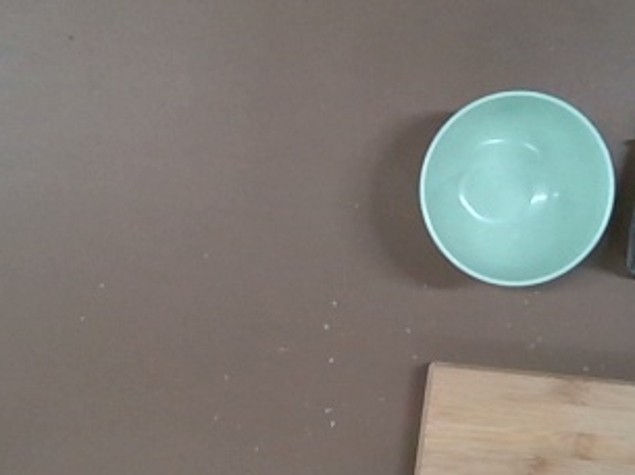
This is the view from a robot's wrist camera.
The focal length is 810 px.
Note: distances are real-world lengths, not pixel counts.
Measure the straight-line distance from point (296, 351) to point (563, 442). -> 19.2 cm
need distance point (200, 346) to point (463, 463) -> Around 19.7 cm.
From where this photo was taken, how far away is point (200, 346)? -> About 55.7 cm.
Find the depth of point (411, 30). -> Roughly 54.7 cm from the viewpoint.
